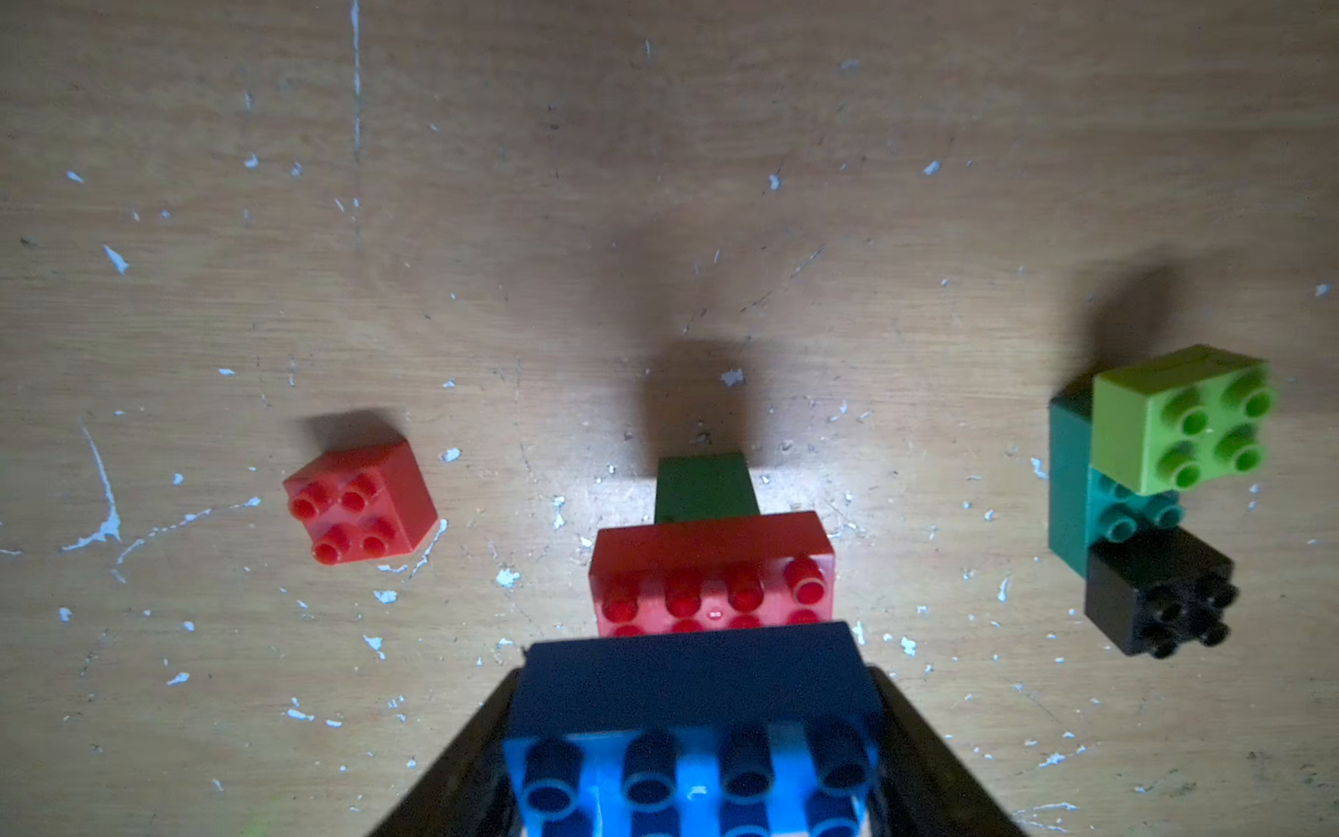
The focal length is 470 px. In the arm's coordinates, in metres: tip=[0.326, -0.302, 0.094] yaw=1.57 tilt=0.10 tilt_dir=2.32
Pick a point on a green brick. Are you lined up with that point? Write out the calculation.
Green brick: at (703, 485)
Where the gripper would land: (679, 615)
Error right in the image ≈ 0.011 m
Error up in the image ≈ 0.006 m
Image right, in the arm's axes = (cos(yaw), sin(yaw)) = (cos(1.57), sin(1.57)) = (0.001, 1.000)
Image up, in the arm's axes = (-sin(yaw), cos(yaw)) = (-1.000, 0.001)
Move = error right · image right + error up · image up = 0.011 · (0.001, 1.000) + 0.006 · (-1.000, 0.001) = (-0.006, 0.011) m
Goal = tip + move = (0.326, -0.302) + (-0.006, 0.011) = (0.320, -0.291) m
Length of the move = √((-0.006)² + 0.011²) = 0.013 m
Lined up (within 0.02 m)? 0.013 < 0.02, so yes
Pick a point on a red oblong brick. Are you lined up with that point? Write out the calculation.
Red oblong brick: at (713, 572)
Where the gripper would land: (679, 615)
Error right in the image ≈ 0.009 m
Error up in the image ≈ 0.007 m
Image right, in the arm's axes = (cos(yaw), sin(yaw)) = (cos(1.57), sin(1.57)) = (0.001, 1.000)
Image up, in the arm's axes = (-sin(yaw), cos(yaw)) = (-1.000, 0.001)
Move = error right · image right + error up · image up = 0.009 · (0.001, 1.000) + 0.007 · (-1.000, 0.001) = (-0.007, 0.009) m
Goal = tip + move = (0.326, -0.302) + (-0.007, 0.009) = (0.319, -0.293) m
Length of the move = √((-0.007)² + 0.009²) = 0.011 m
Lined up (within 0.02 m)? 0.011 < 0.02, so yes
